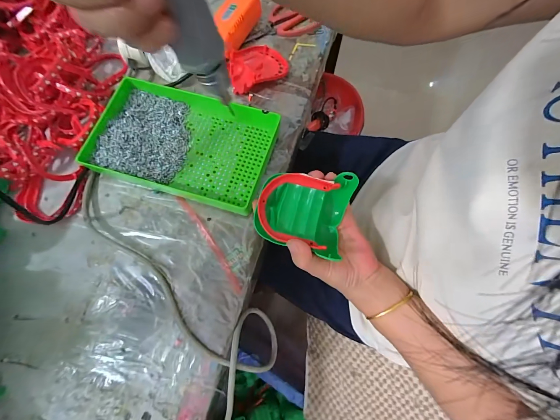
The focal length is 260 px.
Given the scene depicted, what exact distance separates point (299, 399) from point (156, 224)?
44.6cm

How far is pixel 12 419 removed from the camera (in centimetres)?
29.1

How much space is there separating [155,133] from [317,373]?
1.743ft

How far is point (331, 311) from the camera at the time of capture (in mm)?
444

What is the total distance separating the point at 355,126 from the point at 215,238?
29.27 inches

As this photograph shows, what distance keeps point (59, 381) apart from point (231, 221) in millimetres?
265

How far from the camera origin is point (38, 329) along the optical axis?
12.60 inches

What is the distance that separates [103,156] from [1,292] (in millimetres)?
209

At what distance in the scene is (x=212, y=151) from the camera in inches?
14.81

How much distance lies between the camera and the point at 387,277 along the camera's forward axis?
297 millimetres

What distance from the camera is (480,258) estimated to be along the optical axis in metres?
0.197

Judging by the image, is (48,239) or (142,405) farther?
(48,239)

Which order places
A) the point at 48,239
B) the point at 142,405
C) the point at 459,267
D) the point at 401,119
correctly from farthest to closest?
the point at 401,119 → the point at 48,239 → the point at 142,405 → the point at 459,267

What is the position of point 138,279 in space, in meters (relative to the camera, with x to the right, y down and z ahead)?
(-0.180, 0.089, 0.335)

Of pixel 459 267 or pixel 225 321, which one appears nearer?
pixel 459 267

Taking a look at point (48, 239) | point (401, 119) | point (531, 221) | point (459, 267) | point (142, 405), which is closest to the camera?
point (531, 221)

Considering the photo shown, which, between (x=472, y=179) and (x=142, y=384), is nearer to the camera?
(x=472, y=179)

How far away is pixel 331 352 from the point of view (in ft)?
1.685

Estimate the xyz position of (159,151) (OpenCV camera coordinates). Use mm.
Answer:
(-169, -82, 368)

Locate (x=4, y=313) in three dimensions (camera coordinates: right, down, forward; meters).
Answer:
(-0.339, 0.128, 0.323)

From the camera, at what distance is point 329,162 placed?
1.641 ft

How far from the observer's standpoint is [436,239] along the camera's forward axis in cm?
24.7

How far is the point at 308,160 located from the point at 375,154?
121mm
